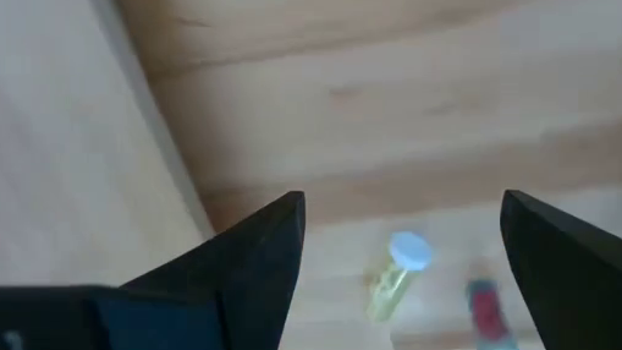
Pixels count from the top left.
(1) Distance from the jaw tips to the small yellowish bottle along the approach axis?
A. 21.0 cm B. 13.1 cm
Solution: B
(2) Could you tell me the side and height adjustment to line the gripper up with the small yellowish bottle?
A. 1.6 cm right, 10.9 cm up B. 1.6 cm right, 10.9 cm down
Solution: B
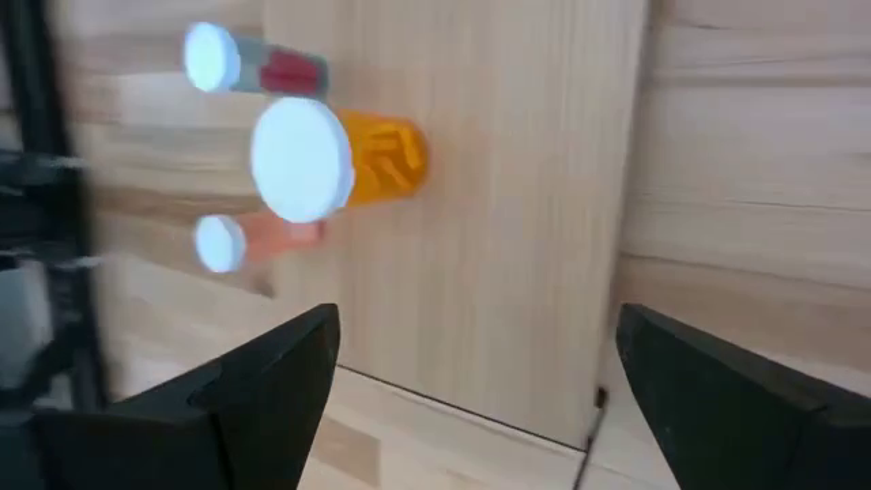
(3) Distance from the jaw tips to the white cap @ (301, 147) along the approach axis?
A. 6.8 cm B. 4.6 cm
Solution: A
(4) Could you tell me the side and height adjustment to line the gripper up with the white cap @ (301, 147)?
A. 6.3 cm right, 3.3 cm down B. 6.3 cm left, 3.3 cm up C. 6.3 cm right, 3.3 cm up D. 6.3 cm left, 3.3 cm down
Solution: B
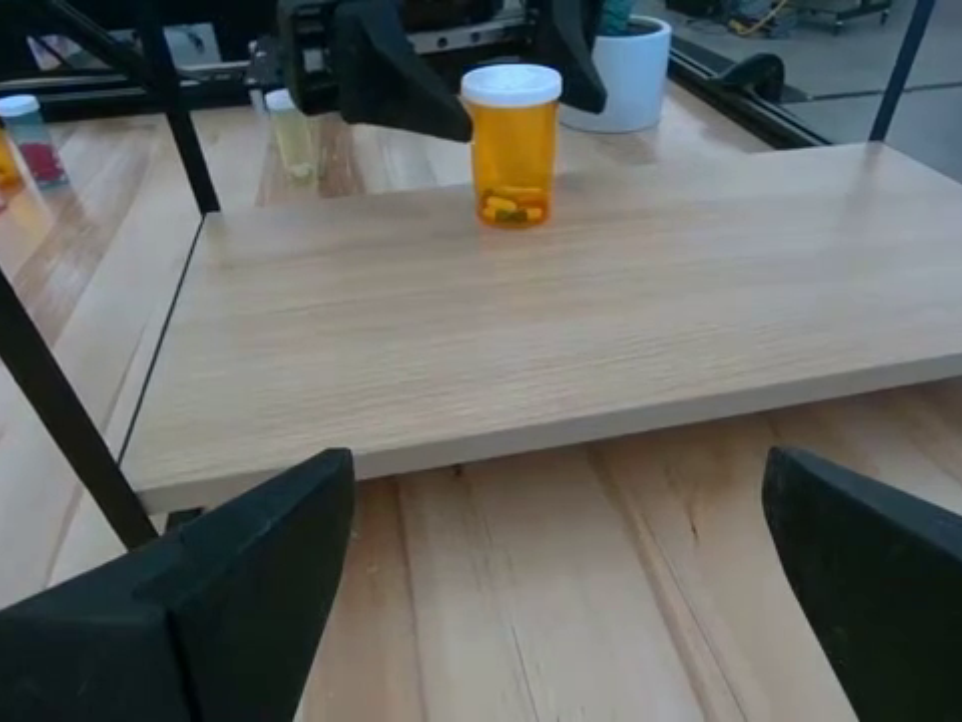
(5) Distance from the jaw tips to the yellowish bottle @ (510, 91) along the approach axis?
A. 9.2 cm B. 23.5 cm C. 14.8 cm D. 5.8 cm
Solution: B
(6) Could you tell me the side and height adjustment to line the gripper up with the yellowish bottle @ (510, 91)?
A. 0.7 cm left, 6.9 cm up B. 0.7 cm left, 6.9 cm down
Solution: A
